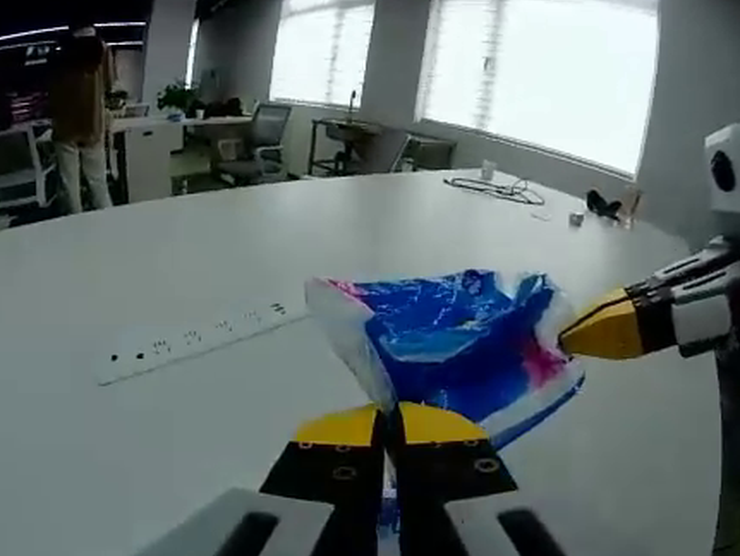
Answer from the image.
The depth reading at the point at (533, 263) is 2.4 ft.
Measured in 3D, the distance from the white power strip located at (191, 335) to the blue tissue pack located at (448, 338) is 1.2 ft.
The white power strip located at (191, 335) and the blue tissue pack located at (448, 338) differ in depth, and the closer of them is the blue tissue pack.
